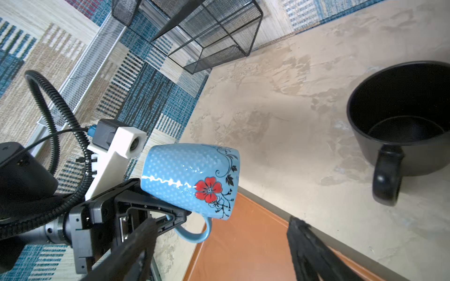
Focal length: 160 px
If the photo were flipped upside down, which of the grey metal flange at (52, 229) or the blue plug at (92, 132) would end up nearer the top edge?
The grey metal flange.
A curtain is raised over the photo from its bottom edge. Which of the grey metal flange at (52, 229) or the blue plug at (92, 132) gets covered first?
The grey metal flange.
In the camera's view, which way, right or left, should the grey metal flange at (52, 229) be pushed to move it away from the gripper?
Left.
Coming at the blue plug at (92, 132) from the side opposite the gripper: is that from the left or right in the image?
Left.
